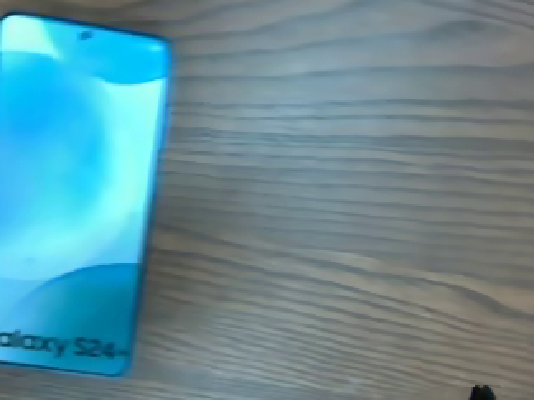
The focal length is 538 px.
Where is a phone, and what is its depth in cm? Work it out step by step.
Pixel: (71, 194)
Opposite edges: (56, 368), (85, 25)
Size in pixels = √((85 − 56)² + (368 − 25)²) = 344 px
Physical size ≈ 15.6 cm
Depth = focal length × physical size / size in pixels = 538 × 15.6 / 344 = 24.4 cm
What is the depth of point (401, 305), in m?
0.27
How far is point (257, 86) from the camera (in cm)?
24.6
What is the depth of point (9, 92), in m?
0.23
